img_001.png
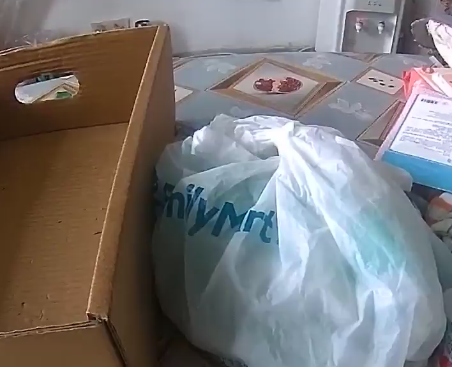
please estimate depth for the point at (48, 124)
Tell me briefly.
I'd say 0.534m.
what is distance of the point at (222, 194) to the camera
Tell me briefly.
Its depth is about 0.247m.
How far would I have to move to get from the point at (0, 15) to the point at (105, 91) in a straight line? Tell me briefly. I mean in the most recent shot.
It comes to 1.616m.
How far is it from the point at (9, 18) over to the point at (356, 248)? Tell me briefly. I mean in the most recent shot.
It's about 1.991m.
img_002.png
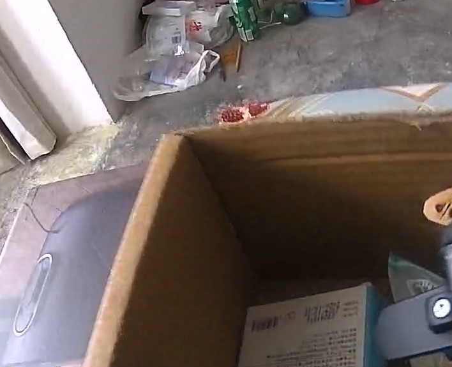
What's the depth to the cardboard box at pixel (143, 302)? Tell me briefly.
It's about 0.167m away.
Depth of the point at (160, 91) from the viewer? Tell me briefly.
Looks like 1.399m.
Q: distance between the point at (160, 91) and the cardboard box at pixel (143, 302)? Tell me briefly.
roughly 1.284m
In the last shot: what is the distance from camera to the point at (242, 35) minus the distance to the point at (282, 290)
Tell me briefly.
The point at (242, 35) is farther by 1.221m.
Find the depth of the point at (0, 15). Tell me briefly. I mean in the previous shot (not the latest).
It's about 1.756m away.
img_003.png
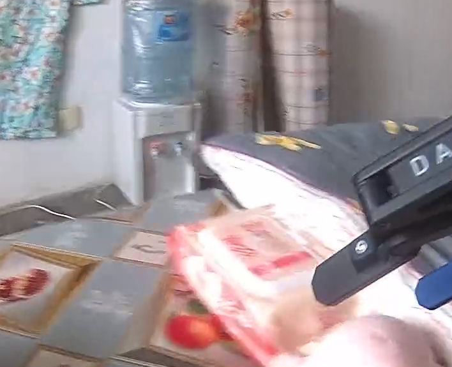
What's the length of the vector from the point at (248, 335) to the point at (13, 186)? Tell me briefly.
~1.671m
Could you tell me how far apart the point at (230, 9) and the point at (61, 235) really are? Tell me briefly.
~1.407m
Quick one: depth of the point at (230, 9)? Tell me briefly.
1.725m or so.
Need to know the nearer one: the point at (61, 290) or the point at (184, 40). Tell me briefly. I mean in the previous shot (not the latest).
Looks like the point at (61, 290).
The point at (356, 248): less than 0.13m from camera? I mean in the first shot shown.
nope
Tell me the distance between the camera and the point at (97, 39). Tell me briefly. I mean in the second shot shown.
Somewhere near 1.326m.
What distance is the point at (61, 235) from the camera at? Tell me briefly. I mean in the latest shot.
Roughly 0.526m from the viewpoint.
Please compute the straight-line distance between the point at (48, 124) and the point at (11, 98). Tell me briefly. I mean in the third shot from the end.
About 0.057m.
